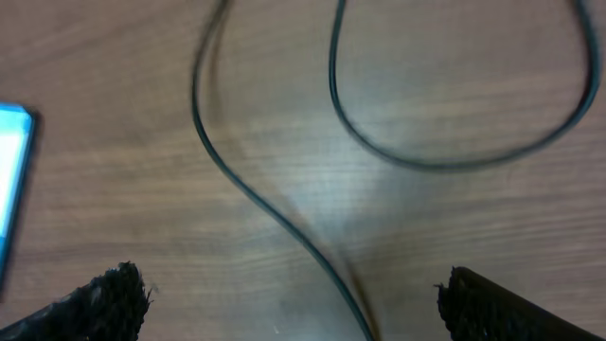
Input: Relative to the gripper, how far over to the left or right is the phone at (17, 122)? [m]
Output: left: 0.23 m
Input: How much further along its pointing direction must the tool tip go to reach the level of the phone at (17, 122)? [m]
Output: 0.17 m
